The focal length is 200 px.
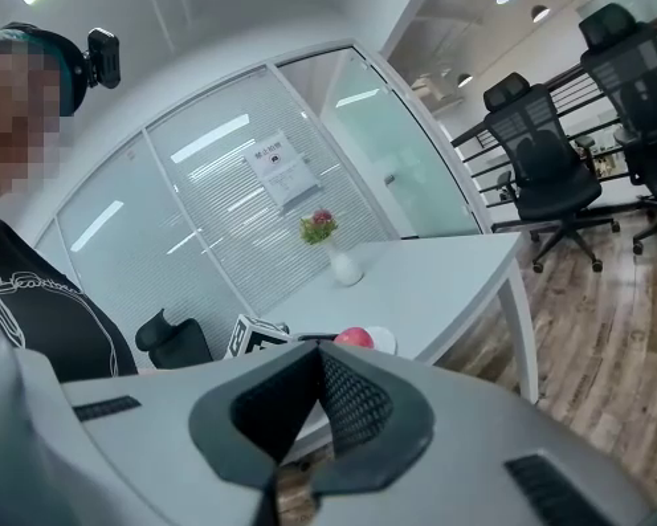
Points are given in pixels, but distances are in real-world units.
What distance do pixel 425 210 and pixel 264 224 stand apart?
169.1 centimetres

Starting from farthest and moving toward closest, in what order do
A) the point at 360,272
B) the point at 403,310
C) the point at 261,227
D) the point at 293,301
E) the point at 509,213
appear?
the point at 509,213
the point at 261,227
the point at 293,301
the point at 360,272
the point at 403,310

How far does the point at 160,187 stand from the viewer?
1078 millimetres

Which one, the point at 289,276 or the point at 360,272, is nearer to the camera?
the point at 360,272

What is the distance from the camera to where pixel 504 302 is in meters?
0.41

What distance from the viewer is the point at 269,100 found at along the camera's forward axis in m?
1.21

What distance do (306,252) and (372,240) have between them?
0.49m

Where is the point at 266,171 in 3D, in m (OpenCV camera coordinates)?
(-0.418, -0.615, 1.239)

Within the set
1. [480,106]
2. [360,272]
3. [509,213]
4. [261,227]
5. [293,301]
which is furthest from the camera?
[480,106]

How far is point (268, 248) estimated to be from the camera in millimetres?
1272

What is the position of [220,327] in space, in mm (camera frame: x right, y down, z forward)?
(-713, 442, 1220)

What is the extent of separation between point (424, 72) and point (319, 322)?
5776mm

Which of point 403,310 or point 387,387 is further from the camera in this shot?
point 403,310

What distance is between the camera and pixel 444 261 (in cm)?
47.3

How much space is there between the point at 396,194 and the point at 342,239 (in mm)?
1167

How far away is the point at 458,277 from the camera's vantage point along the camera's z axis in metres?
0.38

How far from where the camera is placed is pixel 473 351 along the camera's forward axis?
0.97 meters

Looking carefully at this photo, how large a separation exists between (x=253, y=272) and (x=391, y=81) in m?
2.12

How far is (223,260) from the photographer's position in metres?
1.21

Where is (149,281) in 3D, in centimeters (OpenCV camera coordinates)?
(-121.6, 15.1, 109.4)

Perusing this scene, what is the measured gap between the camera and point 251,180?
122.3 centimetres

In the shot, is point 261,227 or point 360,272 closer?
point 360,272

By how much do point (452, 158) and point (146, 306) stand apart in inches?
109.92
